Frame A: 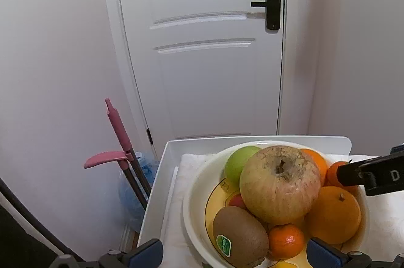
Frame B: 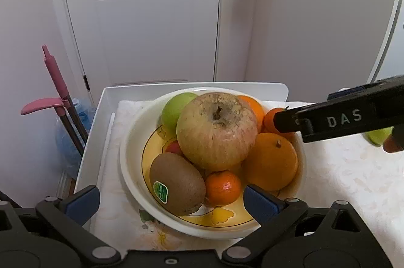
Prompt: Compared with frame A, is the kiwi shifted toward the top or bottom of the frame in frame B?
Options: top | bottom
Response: top

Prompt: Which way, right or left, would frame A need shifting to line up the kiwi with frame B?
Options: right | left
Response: left

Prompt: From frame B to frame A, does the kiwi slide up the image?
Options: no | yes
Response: no

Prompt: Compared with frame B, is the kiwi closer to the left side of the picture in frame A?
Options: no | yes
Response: no

